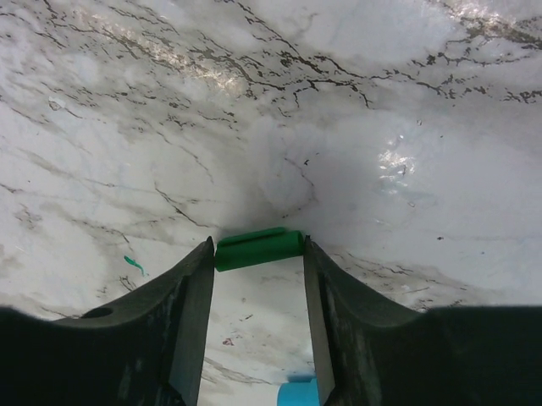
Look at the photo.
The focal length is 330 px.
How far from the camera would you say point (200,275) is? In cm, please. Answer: Approximately 11.7 centimeters
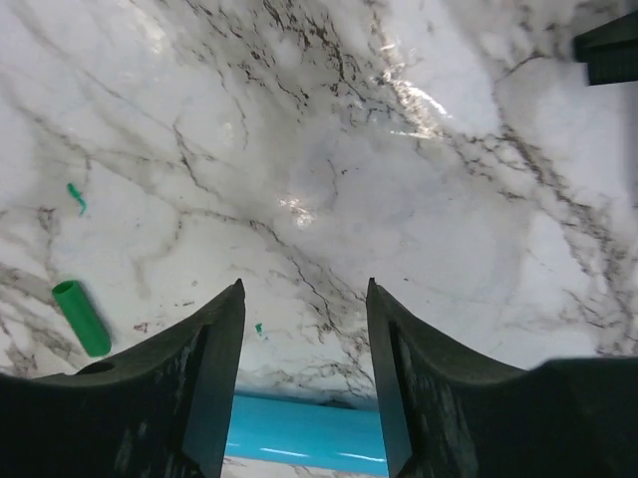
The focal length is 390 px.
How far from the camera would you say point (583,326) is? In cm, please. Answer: Approximately 21.0 centimeters
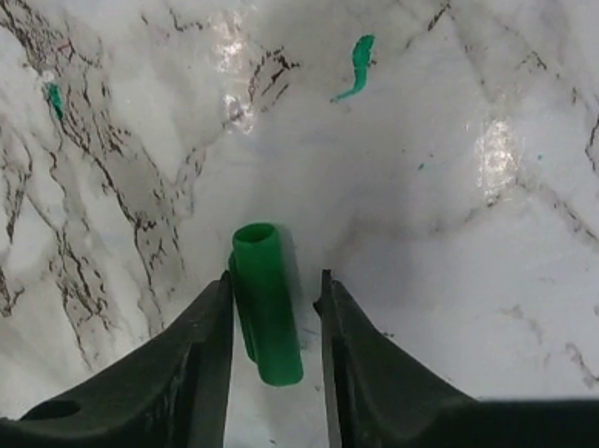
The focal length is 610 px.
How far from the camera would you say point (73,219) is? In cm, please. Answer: Approximately 15.0 centimeters
